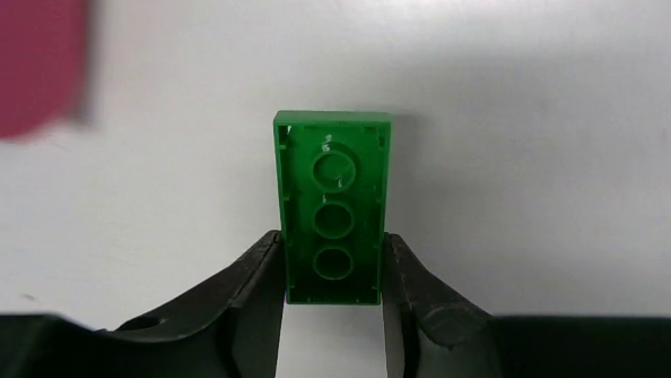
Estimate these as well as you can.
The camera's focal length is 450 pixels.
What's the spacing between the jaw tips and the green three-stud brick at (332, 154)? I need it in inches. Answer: ~1.6 in
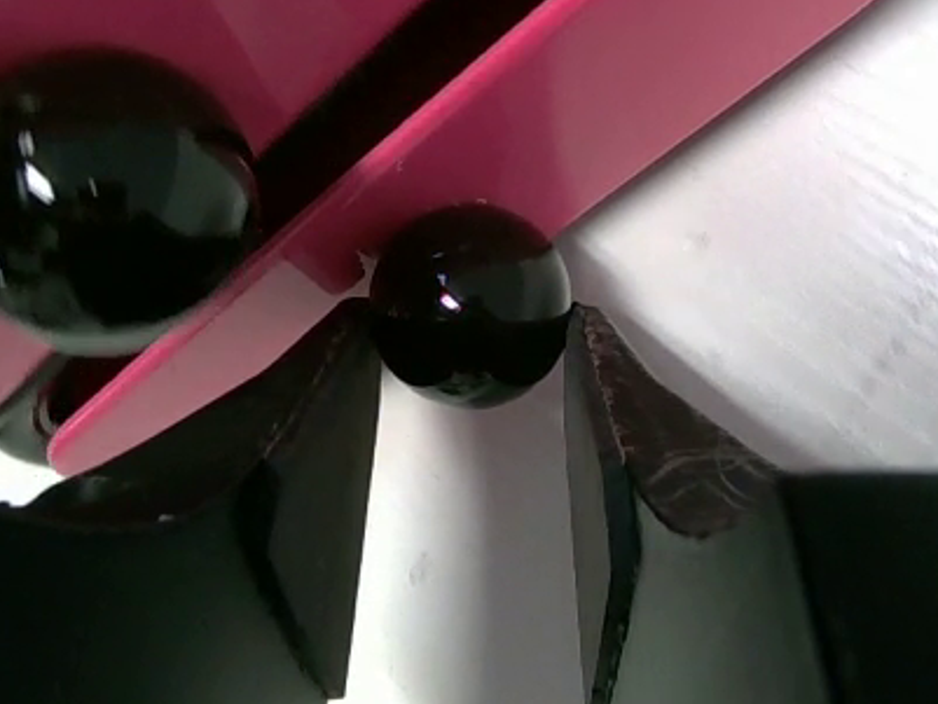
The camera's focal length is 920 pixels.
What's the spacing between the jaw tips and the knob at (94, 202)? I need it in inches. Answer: ~2.9 in
